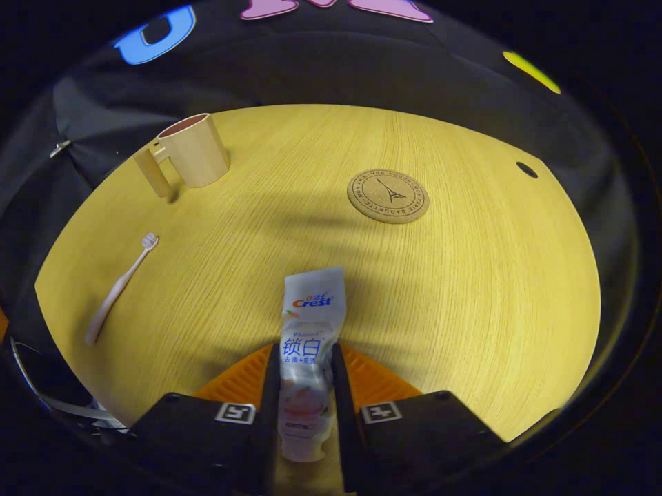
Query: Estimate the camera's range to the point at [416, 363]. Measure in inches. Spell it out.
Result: Six inches
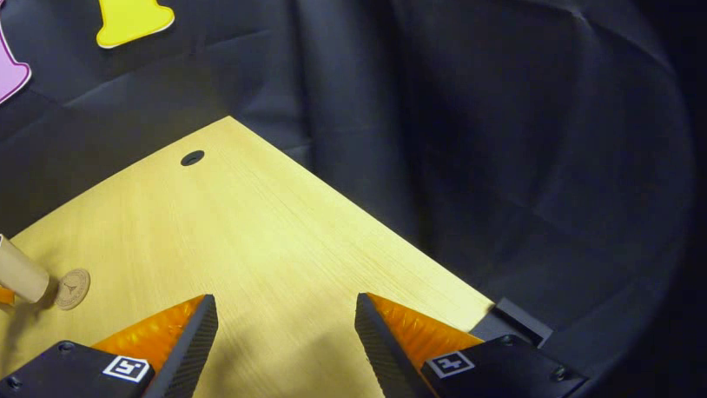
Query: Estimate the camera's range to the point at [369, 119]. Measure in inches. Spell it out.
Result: Twenty-five inches
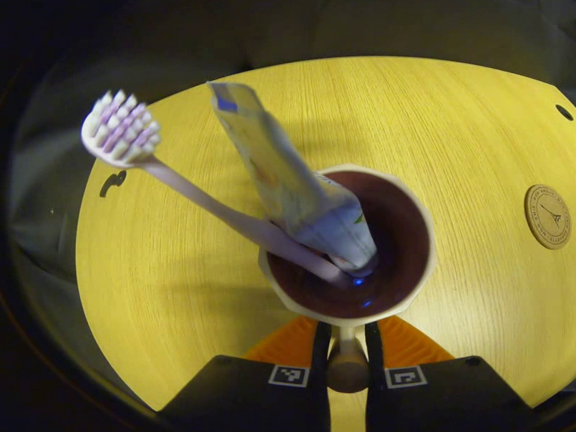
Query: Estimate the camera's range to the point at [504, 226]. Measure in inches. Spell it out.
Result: Six inches
